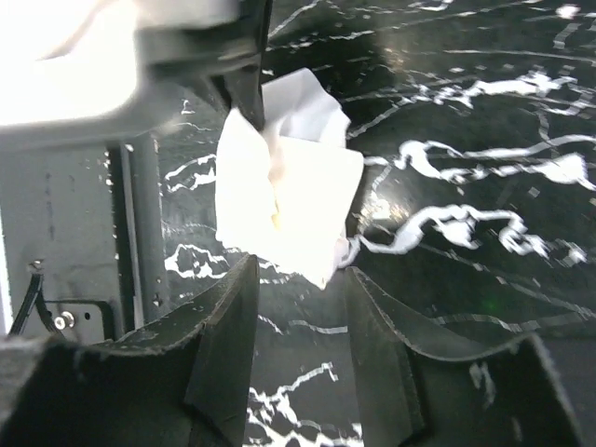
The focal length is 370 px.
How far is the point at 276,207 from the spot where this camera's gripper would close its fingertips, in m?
0.073

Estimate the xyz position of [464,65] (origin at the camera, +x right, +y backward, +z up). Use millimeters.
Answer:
(90, -199, 89)

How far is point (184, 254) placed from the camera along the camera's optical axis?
0.261m

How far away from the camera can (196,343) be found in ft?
0.246

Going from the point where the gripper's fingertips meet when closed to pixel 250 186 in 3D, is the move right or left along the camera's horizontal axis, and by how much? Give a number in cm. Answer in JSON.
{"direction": "left", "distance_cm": 2.8}

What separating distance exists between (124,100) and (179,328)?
4.9cm

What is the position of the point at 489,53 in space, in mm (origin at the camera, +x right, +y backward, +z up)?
(101, -195, 94)

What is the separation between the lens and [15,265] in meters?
0.305

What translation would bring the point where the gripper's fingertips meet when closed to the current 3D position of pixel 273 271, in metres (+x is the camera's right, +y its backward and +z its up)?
(-0.017, -0.093, -0.010)

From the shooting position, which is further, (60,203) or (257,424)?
(60,203)

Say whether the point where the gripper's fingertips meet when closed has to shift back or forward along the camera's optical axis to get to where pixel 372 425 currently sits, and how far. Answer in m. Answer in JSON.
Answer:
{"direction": "back", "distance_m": 0.060}

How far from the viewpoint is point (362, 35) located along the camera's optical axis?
0.214 m

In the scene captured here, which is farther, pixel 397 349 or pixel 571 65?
pixel 571 65

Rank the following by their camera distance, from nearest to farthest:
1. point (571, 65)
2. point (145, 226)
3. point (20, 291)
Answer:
point (571, 65)
point (145, 226)
point (20, 291)

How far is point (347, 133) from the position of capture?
221mm

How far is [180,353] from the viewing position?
0.065 meters

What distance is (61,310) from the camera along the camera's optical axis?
0.293m

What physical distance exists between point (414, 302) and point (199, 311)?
6.14 inches

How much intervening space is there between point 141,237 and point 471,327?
24.2 cm

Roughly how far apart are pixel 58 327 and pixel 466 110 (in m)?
0.339

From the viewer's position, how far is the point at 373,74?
0.214m

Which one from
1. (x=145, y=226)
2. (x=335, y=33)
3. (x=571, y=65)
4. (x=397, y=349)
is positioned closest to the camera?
(x=397, y=349)

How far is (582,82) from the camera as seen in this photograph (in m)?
0.184

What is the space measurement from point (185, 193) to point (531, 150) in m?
0.215

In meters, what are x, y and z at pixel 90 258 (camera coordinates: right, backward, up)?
(-0.166, -0.284, -0.024)

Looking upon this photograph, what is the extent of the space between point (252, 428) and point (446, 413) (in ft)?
0.795
